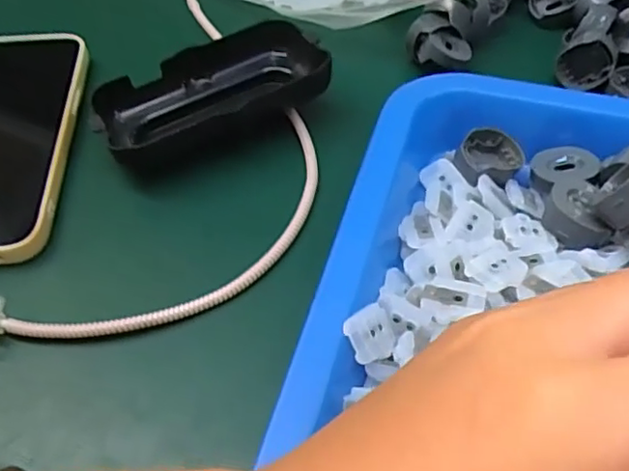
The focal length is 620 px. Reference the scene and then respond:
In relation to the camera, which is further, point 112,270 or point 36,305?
point 112,270

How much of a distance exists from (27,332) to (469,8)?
268mm

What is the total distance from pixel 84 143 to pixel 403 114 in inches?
5.81

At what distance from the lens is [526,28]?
1.215 feet

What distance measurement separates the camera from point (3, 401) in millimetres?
214

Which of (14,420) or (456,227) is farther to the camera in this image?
(456,227)

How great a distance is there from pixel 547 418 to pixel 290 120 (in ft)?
0.746

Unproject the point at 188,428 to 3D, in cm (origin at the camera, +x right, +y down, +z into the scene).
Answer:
(-4.3, 6.5, 21.1)

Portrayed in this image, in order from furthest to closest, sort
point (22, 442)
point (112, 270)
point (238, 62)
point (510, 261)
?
point (238, 62)
point (112, 270)
point (510, 261)
point (22, 442)

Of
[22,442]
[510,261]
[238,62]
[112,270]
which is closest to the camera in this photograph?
[22,442]

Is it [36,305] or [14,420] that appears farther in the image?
[36,305]

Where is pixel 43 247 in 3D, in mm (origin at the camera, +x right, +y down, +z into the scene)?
(-111, 5, 256)

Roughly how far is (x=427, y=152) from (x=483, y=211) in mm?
44

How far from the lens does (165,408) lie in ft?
0.702

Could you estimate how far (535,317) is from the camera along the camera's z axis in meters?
0.127

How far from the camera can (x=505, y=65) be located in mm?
368

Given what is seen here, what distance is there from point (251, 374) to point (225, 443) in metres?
0.029

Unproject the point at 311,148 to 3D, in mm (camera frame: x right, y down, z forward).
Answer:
(-1, -41, 294)

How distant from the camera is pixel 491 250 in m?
0.232

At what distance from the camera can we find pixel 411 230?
0.247 meters

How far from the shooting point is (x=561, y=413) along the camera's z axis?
103 millimetres

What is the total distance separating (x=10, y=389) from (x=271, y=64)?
0.192m

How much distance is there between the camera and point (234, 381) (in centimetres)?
22.9
